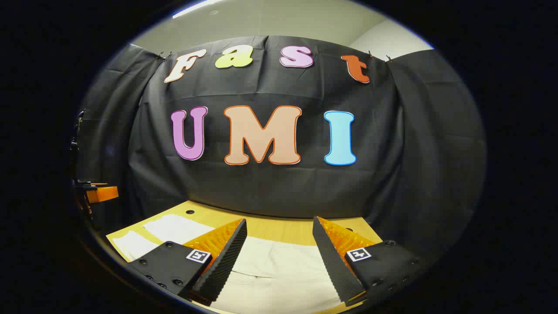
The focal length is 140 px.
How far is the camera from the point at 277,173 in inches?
25.59

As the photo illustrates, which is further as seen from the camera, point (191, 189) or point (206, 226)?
point (191, 189)

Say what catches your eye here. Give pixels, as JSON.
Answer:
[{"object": "ceiling light strip", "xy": [188, 10]}]

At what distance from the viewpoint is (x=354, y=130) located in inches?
24.44

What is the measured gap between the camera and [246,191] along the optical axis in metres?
0.680

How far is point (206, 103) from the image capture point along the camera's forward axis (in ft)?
1.946

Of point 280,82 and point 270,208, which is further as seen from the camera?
point 270,208

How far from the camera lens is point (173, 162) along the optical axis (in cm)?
66.0

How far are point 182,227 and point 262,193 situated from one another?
463 millimetres

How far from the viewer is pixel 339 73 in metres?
0.581

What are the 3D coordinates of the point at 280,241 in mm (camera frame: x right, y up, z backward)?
(5, -370, -478)

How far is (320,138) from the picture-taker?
0.630m

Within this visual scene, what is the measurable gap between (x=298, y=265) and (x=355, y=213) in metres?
0.496

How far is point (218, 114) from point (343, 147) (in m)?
0.638

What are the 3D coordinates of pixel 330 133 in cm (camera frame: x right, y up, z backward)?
(24.6, 14.9, -62.7)

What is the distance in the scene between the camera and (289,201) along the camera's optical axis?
2.195 ft

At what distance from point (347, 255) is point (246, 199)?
683mm
